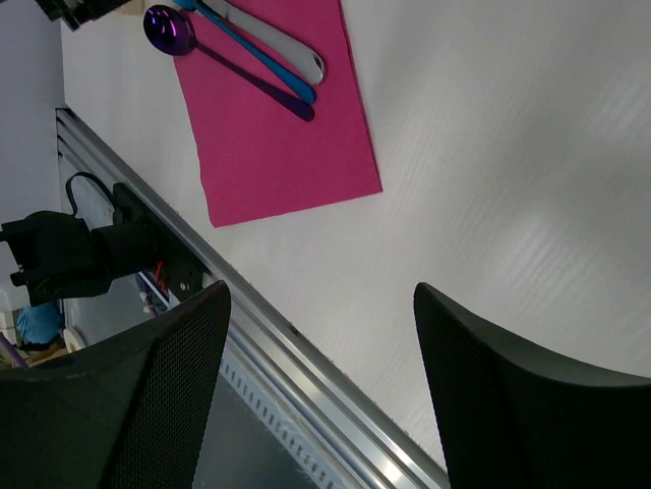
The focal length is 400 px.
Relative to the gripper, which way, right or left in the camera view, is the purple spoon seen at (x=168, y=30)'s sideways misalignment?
left
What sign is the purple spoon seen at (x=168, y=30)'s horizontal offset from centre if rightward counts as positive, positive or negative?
negative
